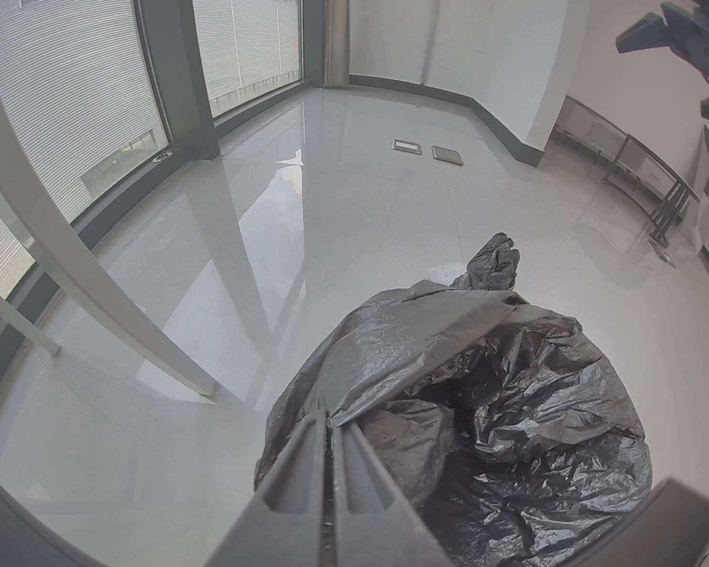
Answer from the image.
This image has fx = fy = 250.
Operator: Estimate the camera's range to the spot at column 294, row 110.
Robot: About 112.8 cm
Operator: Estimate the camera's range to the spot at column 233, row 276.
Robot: About 43.0 cm
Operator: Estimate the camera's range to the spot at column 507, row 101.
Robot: About 112.6 cm
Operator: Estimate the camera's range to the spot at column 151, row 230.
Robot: About 48.3 cm
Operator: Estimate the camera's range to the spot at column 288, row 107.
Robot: About 116.8 cm
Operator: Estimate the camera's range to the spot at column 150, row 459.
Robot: About 22.1 cm
